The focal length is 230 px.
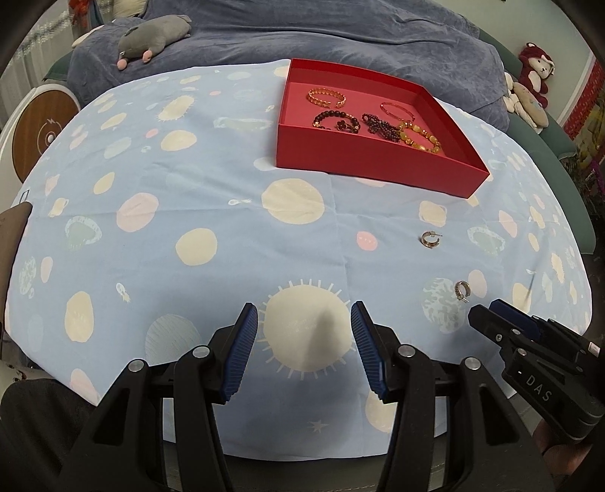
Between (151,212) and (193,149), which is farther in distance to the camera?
(193,149)

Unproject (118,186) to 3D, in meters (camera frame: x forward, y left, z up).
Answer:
(0.187, 0.200, 0.064)

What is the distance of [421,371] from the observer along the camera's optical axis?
0.207ft

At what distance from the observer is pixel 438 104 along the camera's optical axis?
0.901 feet

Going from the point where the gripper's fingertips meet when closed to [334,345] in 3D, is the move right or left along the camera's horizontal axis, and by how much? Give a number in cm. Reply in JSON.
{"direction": "right", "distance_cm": 2.1}

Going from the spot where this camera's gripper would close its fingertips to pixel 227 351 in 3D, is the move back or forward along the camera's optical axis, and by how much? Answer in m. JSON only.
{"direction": "back", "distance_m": 0.052}

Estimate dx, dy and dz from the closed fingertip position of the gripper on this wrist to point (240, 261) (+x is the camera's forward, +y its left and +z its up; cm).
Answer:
(3.6, 4.5, 2.3)

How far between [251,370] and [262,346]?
0.018m

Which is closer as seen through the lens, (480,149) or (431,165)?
(431,165)

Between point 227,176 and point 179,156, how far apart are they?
0.070m

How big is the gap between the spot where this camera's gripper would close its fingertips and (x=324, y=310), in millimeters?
31

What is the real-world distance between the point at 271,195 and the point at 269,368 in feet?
0.455

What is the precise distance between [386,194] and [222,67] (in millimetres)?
438

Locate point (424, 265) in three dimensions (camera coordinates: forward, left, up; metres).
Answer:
(0.183, -0.106, -0.017)

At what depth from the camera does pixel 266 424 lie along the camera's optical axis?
0.371ft

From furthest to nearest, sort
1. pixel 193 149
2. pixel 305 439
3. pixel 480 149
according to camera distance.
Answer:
pixel 480 149, pixel 193 149, pixel 305 439

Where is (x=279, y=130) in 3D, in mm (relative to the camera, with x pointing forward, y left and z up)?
(175, 19, 96)

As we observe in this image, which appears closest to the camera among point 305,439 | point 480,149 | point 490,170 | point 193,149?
point 305,439

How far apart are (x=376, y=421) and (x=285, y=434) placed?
0.061 meters

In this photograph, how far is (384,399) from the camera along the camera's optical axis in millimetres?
64

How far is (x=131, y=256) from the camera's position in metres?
0.155

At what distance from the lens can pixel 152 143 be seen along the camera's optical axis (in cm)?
22.3

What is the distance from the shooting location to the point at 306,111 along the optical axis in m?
0.278

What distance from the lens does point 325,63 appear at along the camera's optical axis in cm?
29.4

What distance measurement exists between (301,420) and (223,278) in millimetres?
111

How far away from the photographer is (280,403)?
12.2 cm

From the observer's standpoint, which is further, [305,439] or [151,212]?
[151,212]
